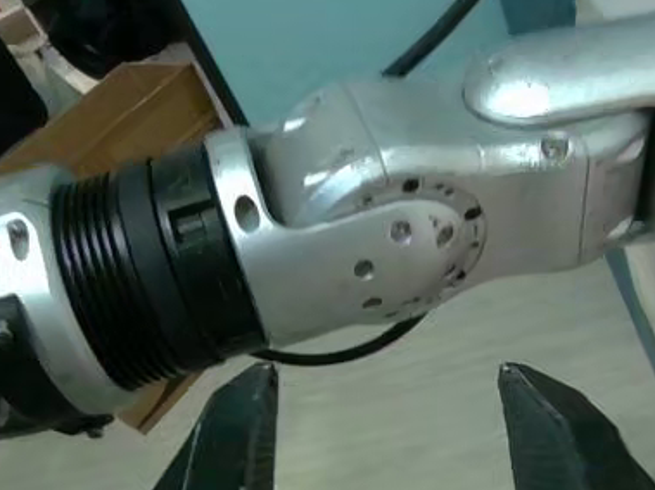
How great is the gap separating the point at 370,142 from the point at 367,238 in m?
0.02

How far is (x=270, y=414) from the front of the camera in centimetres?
9.2

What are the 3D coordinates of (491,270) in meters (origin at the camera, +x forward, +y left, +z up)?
(0.174, -0.041, -0.006)

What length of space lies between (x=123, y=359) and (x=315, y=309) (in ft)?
0.15

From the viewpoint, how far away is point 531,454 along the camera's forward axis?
9.5 cm

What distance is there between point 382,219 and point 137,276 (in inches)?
2.19

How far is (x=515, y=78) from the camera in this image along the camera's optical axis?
158mm

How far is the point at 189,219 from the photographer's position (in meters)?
0.16

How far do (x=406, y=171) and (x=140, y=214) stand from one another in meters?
0.06

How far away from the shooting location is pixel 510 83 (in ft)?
0.52

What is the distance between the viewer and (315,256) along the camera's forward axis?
0.16 metres

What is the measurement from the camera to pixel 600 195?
0.16 m

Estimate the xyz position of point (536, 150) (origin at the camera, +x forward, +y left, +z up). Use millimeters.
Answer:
(153, -45, 20)

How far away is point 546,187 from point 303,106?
2.34 inches

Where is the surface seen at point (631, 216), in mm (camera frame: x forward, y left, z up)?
(174, -76, 7)

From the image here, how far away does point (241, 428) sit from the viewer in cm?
8.5

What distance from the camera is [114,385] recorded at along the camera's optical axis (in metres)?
0.17

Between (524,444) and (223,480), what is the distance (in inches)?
1.78
